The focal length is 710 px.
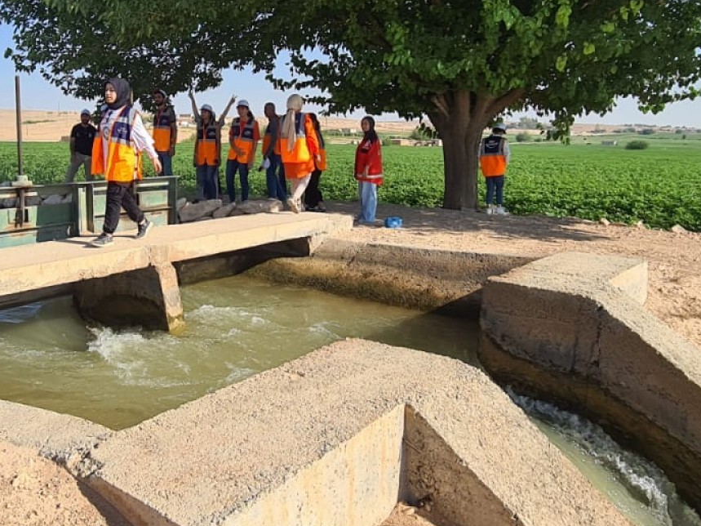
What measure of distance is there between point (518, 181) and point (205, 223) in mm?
9128

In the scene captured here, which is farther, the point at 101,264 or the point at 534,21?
the point at 534,21

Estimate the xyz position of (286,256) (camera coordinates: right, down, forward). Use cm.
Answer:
(-84, -9, 888)

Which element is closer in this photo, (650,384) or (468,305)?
(650,384)

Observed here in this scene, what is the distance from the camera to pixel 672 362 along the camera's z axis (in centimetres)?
502

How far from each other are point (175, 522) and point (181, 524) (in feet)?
0.12

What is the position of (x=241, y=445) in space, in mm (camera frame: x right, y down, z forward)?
(-462, 752, 2953)

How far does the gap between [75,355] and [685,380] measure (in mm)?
4446

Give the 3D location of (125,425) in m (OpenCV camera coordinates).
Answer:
(-1.47, 1.05, 4.49)

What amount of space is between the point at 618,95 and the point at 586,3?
4.28ft

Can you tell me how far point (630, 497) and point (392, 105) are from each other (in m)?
7.79

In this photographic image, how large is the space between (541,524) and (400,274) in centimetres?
483

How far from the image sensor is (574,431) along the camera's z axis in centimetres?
568

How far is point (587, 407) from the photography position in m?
5.87

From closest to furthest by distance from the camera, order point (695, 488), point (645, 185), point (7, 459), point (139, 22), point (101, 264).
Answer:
point (7, 459) < point (695, 488) < point (101, 264) < point (139, 22) < point (645, 185)

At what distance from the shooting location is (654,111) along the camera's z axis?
10.9 meters

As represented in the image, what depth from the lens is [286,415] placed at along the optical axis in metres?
3.29

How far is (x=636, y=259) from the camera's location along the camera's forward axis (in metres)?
7.26

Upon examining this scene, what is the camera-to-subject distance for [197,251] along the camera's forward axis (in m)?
7.20

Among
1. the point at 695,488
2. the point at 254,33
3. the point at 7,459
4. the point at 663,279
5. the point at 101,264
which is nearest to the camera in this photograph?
the point at 7,459

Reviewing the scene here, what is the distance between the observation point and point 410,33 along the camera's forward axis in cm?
970

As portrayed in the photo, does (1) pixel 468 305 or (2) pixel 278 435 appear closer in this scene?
(2) pixel 278 435

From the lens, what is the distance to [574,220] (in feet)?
36.4
